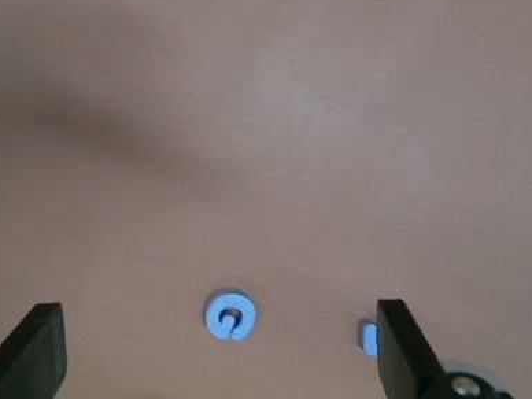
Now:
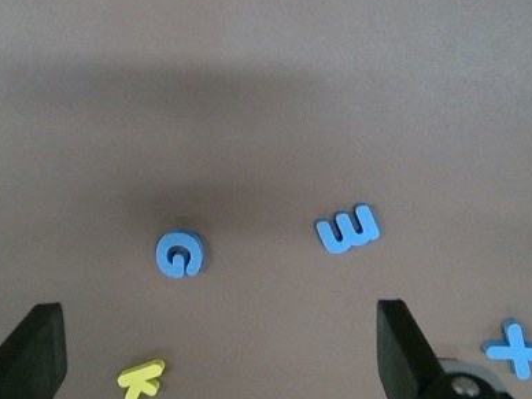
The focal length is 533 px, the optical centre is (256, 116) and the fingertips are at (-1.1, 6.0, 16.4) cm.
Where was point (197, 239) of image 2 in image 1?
[255, 307]
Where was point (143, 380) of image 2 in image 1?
out of view
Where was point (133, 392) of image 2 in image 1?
out of view
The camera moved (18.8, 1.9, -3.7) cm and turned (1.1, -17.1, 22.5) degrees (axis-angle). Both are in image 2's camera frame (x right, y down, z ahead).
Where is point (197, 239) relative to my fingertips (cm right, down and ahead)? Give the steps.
In image 1: (255, 307)
Lens distortion: small
Corrected for the turn = (255, 307) rotated by (-1.1, 17.1, -22.5) degrees = (498, 284)
Parallax in x = 498 - 197 = 301 px
Pixels from centre = 498 - 256 = 242 px
Depth = (focal length · move right - pixels from centre · move ahead) / parallax = (533 · 18.8 - 242 · (-3.7)) / 301 = (10020.4 - (-895.4)) / 301 = 10915.8 / 301 = 36.3 cm
Right of the camera = (x - centre x) · depth / focal length = (197 - 256) · 36.3 / 533 = -4.0 cm
Down from the camera = (y - centre y) · depth / focal length = (239 - 116) · 36.3 / 533 = 8.4 cm
Offset = (right, down, depth) - fingertips = (-4.0, 8.4, 36.3) - (-1.1, 6.0, 16.4) = (-2.9, 2.4, 19.9) cm
Is that point where the fingertips would close? no
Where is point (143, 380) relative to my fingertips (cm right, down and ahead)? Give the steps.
In image 1: out of view, so can't triangulate
Estimated depth ≈ 36.6 cm
Right of the camera ≈ -7.8 cm
Down from the camera ≈ 18.4 cm
Offset = (right, down, depth) - fingertips = (-7.8, 18.4, 36.6) - (-1.1, 6.0, 16.4) = (-6.7, 12.4, 20.2) cm
Is that point where the fingertips would close? no
